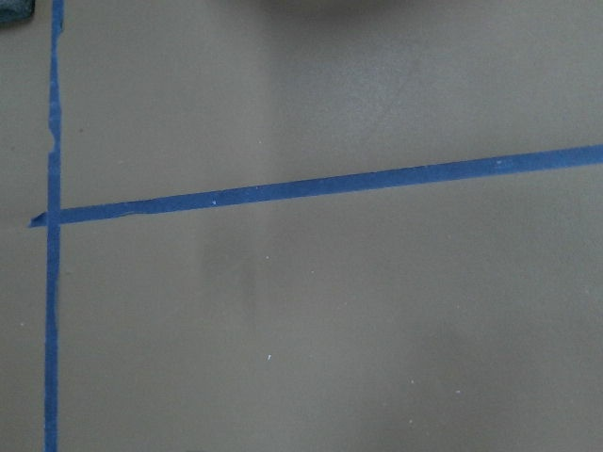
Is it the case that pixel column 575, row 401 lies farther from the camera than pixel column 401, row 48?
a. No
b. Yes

a.

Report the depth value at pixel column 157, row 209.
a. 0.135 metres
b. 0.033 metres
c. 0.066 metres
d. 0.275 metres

d.

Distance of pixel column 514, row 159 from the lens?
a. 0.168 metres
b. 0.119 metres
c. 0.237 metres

c.

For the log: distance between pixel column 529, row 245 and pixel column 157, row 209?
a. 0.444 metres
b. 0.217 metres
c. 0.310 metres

b.

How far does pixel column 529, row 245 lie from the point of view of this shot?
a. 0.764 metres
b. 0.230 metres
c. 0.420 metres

b.

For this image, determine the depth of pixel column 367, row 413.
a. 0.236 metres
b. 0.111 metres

a.

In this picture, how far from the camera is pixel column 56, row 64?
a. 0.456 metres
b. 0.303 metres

b.

